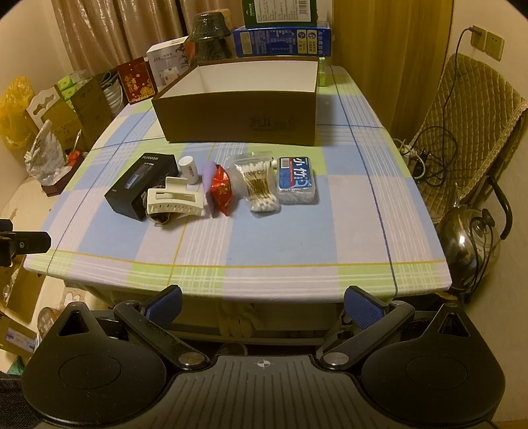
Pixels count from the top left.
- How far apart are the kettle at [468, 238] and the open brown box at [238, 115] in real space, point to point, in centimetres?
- 63.7 centimeters
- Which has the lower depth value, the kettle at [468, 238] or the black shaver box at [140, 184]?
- the black shaver box
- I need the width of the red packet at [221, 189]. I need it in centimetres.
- 3.2 centimeters
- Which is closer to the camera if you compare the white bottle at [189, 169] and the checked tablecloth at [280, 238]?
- the checked tablecloth
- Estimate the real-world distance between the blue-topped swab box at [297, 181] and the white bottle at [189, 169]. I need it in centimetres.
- 18.3 centimeters
